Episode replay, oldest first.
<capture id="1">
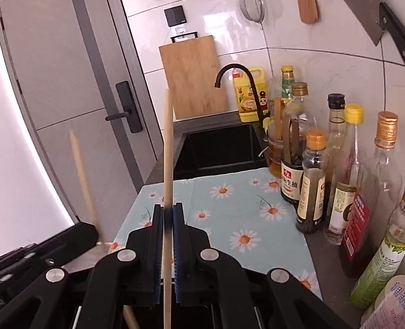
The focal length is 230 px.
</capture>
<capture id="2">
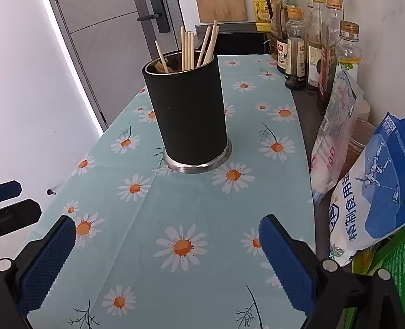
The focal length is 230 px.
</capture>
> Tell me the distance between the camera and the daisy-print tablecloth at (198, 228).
Roughly 288 mm
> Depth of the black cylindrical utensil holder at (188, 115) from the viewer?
Roughly 299 mm
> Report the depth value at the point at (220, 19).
Roughly 1043 mm
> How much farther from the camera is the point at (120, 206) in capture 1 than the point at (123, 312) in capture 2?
1245 mm
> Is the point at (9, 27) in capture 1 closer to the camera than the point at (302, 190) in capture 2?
No
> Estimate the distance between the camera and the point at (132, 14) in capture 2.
Roughly 1127 mm
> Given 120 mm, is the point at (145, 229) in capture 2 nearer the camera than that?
No
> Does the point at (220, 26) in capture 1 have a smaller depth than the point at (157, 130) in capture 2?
No
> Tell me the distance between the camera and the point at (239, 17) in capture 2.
Roughly 1015 mm
